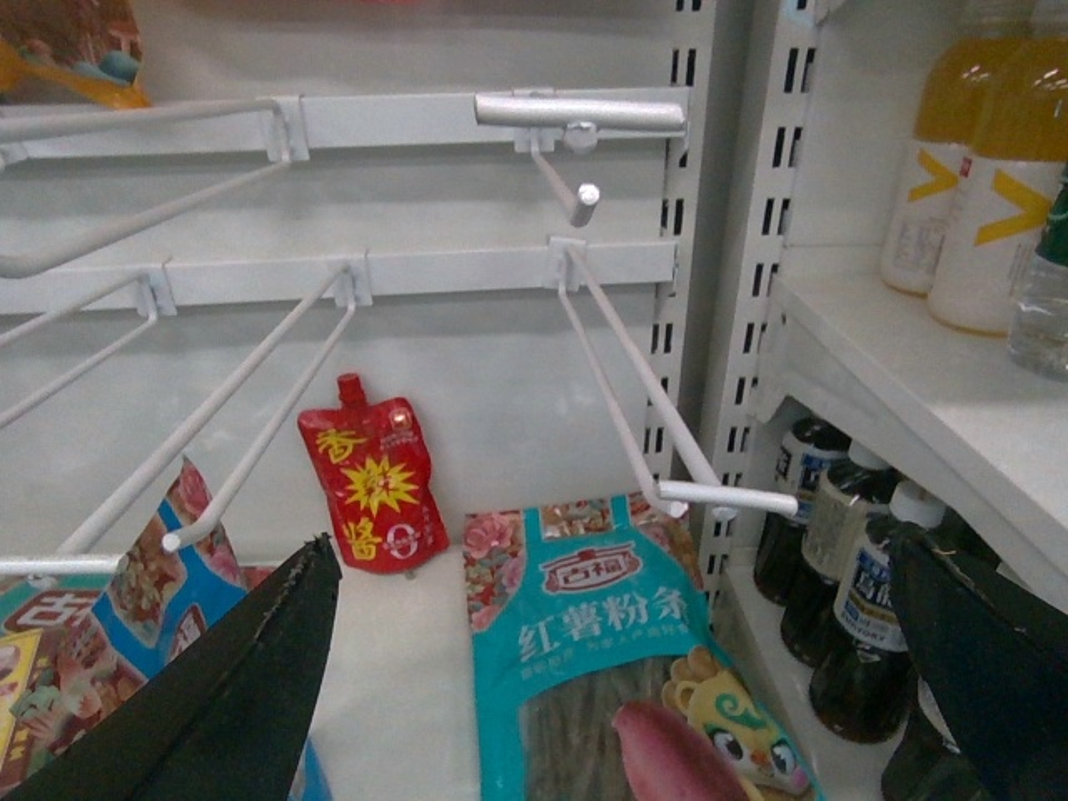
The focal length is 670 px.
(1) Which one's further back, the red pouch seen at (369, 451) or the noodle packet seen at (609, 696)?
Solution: red pouch
